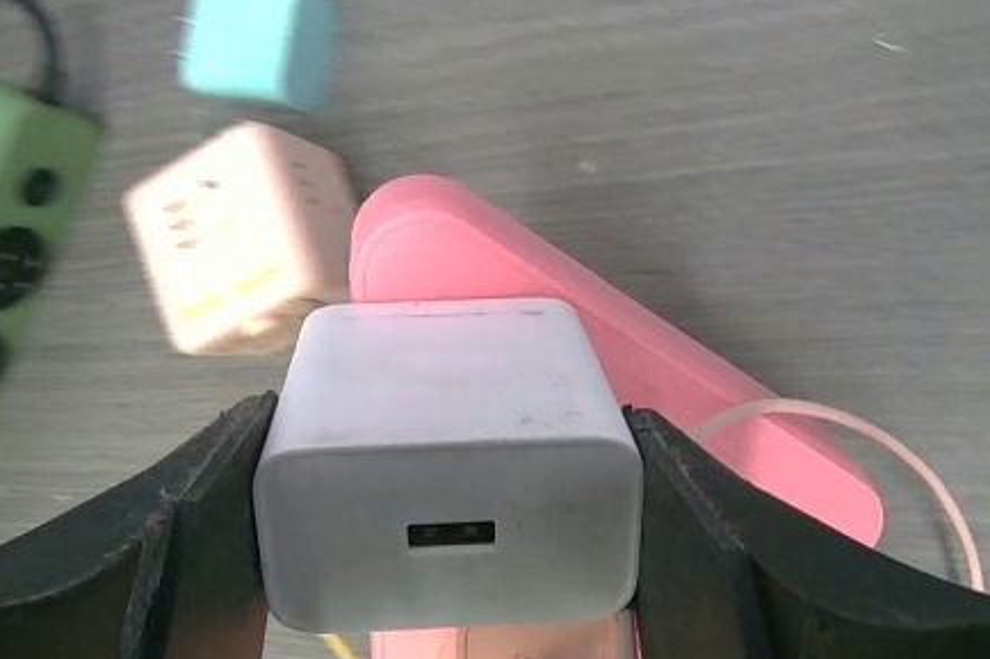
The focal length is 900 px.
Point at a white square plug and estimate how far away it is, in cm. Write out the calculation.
Position in the image: (443, 432)
Opposite edges: (257, 474), (640, 457)
Size in pixels = √((640 - 257)² + (474 - 457)²) = 383 px
Actual size ≈ 5.1 cm
Distance = focal length · actual size / size in pixels = 900 · 5.1 / 383 = 12.0 cm
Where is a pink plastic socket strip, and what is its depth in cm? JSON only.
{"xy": [696, 400], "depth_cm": 19.4}
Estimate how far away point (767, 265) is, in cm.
27.0
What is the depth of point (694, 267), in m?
0.277
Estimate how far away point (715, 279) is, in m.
0.275
